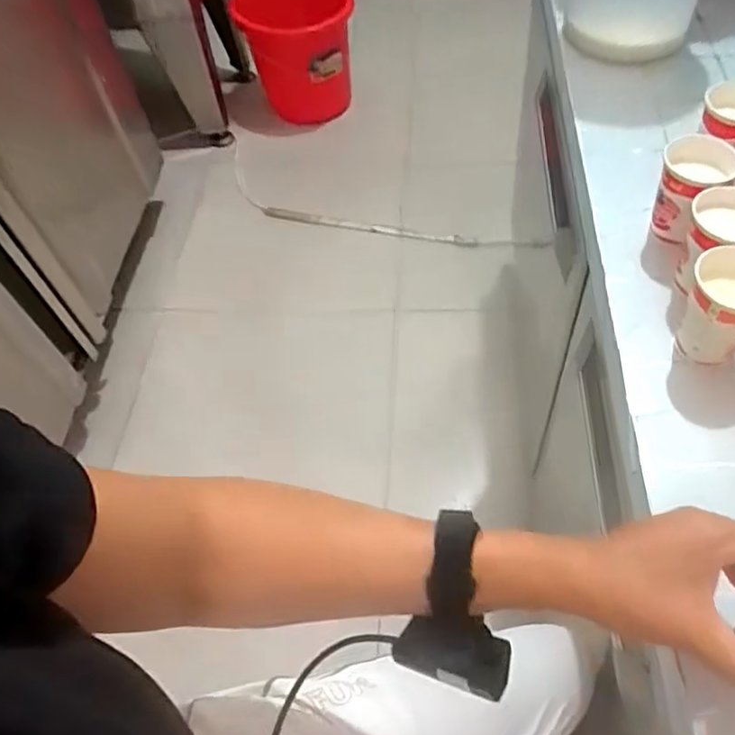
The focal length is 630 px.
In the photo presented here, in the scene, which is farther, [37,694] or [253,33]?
[253,33]

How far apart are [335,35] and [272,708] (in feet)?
5.91

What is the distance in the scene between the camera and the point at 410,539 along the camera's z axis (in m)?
0.36

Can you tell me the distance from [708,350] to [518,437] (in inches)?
49.32

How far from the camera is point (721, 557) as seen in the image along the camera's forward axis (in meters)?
0.31

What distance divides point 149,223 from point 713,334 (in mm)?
1495

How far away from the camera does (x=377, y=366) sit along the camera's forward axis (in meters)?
1.76

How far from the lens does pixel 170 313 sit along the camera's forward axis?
171.3 centimetres

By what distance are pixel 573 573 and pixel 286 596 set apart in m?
0.17

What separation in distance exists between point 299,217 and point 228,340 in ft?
1.42

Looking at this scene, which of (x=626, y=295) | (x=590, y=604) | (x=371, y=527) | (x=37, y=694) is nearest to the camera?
(x=37, y=694)

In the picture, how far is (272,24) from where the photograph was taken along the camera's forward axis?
185.2 cm

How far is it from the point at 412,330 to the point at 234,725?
127.3 centimetres

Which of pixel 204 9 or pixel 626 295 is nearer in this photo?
pixel 626 295

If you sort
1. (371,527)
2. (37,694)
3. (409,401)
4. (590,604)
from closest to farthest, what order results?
(37,694) → (590,604) → (371,527) → (409,401)

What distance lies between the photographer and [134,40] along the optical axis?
2.20 m

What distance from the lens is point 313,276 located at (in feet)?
6.18

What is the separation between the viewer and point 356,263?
1816mm

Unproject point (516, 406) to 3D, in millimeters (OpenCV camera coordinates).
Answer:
(419, 112, 1693)

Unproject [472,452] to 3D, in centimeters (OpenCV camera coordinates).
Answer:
(30.9, 24.9, 177.3)

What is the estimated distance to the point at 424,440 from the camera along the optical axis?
71.16 inches

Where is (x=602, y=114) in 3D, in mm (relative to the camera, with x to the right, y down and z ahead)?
(331, -352, 851)

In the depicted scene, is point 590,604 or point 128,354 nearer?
point 590,604
